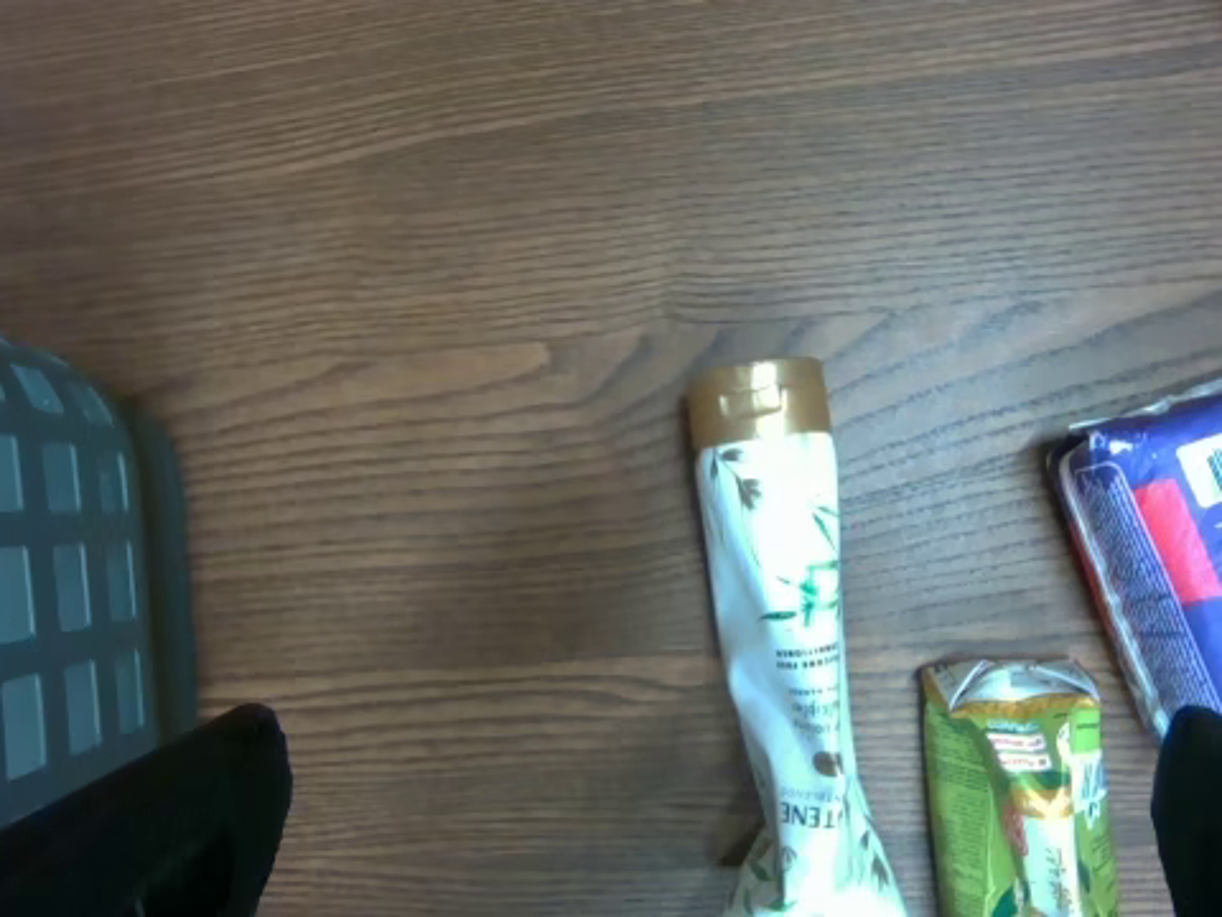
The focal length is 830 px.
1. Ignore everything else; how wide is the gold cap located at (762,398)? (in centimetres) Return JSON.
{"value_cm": 2.4}
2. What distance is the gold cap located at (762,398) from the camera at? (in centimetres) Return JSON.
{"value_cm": 26.7}
